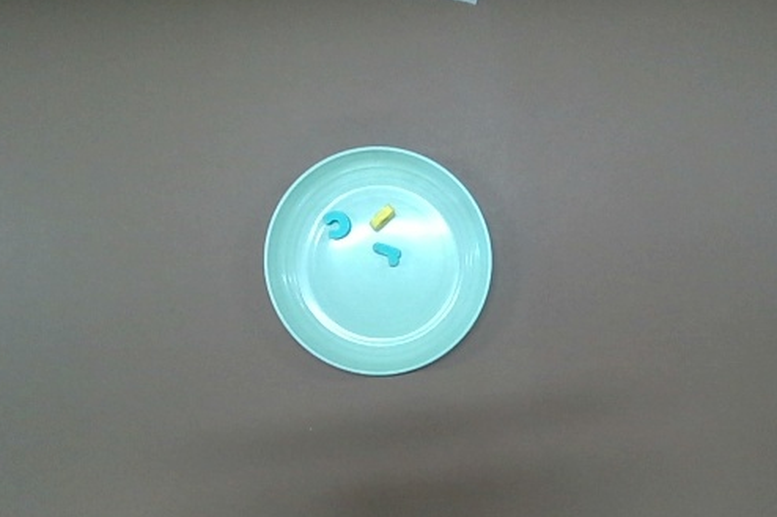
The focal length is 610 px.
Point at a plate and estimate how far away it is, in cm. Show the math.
Location: (376, 302)
Edges: (297, 180), (458, 341)
Size in the image = sqrt((458 - 297)**2 + (341 - 180)**2) = 228 px
True size ~ 19.9 cm
Distance from the camera = focal length * true size / size in the image = 610 * 19.9 / 228 = 53.2 cm
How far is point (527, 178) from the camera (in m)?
0.552
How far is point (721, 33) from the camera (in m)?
0.546
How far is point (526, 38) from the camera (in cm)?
54.4
